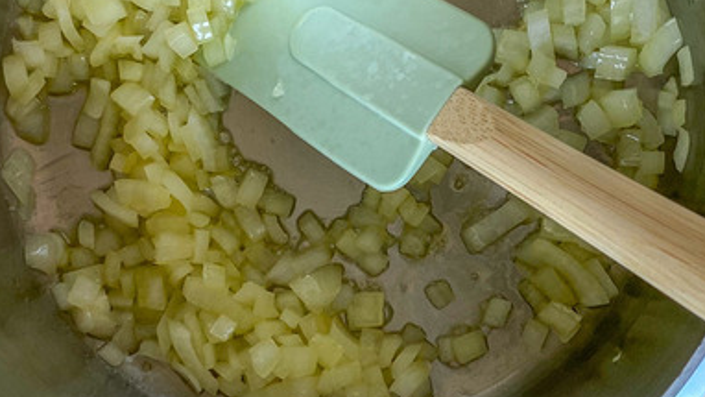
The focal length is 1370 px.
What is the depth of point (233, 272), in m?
0.422
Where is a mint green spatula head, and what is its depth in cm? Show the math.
Pixel: (355, 61)
Opposite edges: (237, 21), (451, 95)
Size in the image = √((451 - 237)² + (95 - 21)²) = 226 px
Actual size ≈ 6.8 cm
Distance from the camera = focal length · actual size / size in the image = 1370 · 6.8 / 226 = 41.2 cm
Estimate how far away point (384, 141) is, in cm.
40.2
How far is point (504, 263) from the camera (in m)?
0.429
